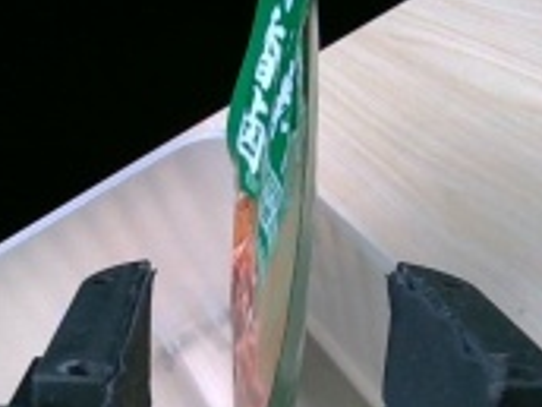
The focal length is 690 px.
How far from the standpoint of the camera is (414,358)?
92mm

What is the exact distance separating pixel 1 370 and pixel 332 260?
0.148 m

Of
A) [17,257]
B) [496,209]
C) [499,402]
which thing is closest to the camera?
[499,402]

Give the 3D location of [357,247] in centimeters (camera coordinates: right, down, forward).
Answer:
(2.7, 1.4, 22.4)

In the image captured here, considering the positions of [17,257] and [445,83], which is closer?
[17,257]

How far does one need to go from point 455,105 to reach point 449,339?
326 millimetres

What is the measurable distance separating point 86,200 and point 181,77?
0.724 m

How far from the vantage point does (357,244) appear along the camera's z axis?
223 mm

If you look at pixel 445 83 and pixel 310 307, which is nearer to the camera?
pixel 310 307

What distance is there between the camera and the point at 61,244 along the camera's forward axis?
0.873 ft

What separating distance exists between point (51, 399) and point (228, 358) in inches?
9.56

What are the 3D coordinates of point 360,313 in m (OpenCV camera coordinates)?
(0.032, 0.040, 0.249)

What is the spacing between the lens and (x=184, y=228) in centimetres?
29.3

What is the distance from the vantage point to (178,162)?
0.275 meters

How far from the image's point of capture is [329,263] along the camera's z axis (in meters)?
0.253

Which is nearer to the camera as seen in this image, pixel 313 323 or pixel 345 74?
pixel 313 323

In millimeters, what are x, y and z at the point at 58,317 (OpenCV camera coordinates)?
(-90, 48, 280)

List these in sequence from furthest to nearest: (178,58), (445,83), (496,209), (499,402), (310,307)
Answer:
(178,58) > (445,83) > (496,209) > (310,307) > (499,402)

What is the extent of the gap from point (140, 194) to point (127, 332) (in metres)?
0.199

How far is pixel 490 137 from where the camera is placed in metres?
0.366

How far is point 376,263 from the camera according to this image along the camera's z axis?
21.7cm

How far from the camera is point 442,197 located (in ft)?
1.134

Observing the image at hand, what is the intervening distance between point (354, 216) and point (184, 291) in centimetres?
9.8
